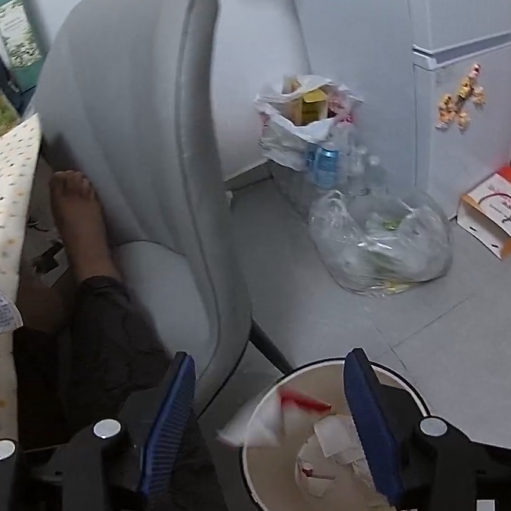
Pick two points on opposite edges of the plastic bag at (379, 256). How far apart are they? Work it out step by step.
Actual size ≈ 26.3 cm
Opposite edges: (379, 293), (381, 194)
Size in pixels = √((381 − 379)² + (293 − 194)²) = 99 px
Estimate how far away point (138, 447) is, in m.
0.069
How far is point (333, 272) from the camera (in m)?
0.990
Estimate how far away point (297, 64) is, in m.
1.109
